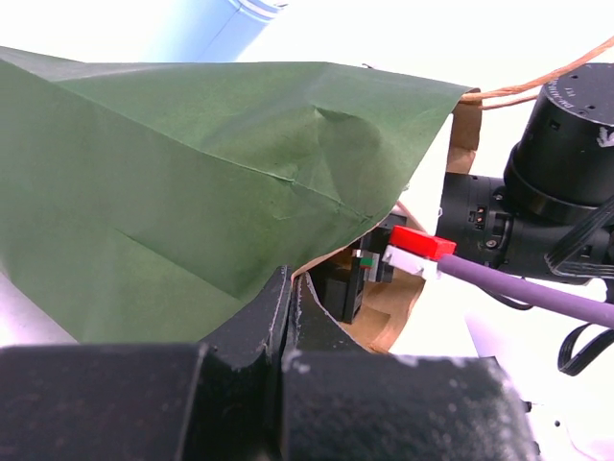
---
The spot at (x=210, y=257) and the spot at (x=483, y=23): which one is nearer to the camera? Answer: the spot at (x=210, y=257)
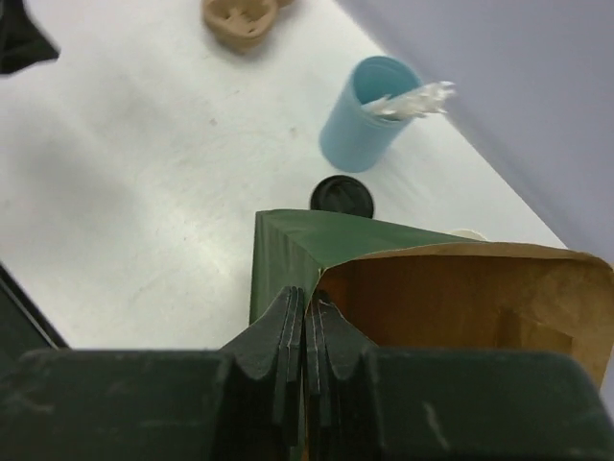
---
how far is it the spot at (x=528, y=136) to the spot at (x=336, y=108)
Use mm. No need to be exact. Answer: 348 mm
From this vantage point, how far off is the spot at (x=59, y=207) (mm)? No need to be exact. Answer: 510 mm
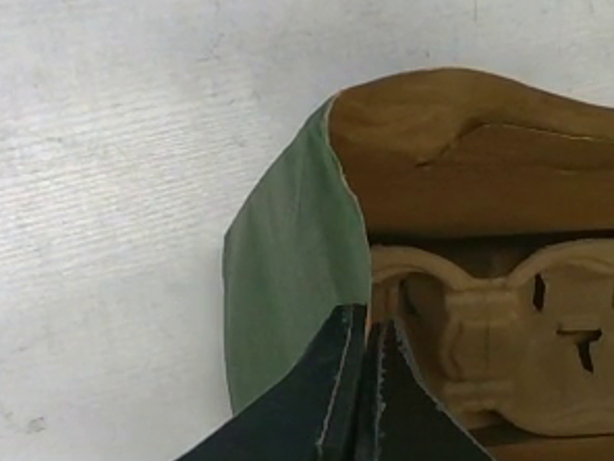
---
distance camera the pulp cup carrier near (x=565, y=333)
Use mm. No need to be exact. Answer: 319 mm
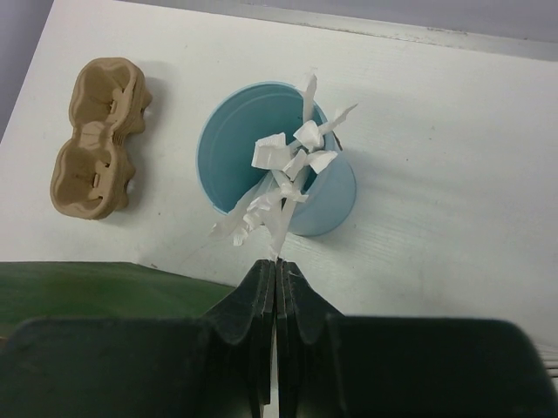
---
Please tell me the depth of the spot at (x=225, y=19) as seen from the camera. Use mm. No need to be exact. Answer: 468 mm
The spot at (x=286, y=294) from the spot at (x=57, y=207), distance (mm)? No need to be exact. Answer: 447 mm
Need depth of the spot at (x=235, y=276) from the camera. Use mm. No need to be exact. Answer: 407 mm
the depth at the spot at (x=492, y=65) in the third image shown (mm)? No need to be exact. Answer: 420 mm
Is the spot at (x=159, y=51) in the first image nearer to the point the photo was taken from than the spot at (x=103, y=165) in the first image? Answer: no
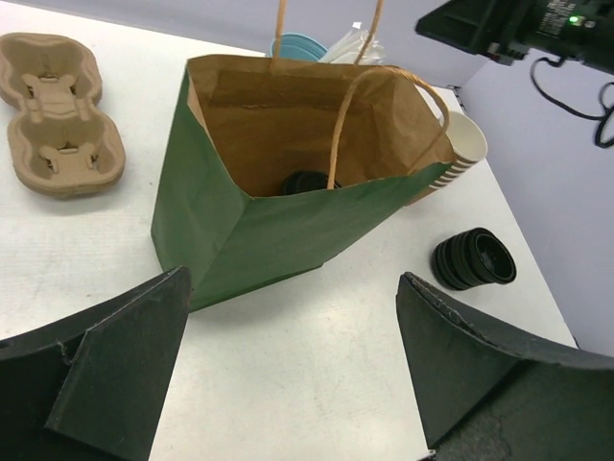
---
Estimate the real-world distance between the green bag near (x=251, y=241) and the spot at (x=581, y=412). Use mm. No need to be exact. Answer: 249 mm
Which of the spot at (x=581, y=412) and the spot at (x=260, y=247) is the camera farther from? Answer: the spot at (x=260, y=247)
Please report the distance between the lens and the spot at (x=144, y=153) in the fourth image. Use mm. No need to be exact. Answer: 480 mm
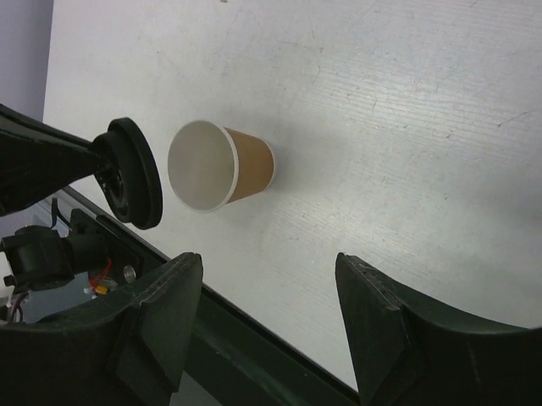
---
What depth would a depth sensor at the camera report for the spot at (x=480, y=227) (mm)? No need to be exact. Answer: 276 mm
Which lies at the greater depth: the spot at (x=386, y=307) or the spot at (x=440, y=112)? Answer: the spot at (x=440, y=112)
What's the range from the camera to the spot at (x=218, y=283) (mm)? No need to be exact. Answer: 442 mm
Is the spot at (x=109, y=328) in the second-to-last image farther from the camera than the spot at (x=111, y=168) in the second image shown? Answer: no
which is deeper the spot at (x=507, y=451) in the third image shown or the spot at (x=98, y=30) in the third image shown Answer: the spot at (x=98, y=30) in the third image shown
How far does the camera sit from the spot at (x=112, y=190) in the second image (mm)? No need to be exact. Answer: 532 mm
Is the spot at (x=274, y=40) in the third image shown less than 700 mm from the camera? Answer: yes
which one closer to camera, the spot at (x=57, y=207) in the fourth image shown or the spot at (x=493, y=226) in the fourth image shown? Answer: the spot at (x=493, y=226) in the fourth image shown
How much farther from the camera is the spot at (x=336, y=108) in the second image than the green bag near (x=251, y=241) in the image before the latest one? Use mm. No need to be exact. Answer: 257 mm
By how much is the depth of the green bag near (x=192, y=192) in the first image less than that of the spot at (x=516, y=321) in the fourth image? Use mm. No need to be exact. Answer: 153 mm
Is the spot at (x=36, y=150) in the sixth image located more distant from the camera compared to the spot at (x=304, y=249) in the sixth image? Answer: no
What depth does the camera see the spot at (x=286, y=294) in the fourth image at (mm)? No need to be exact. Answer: 98 mm
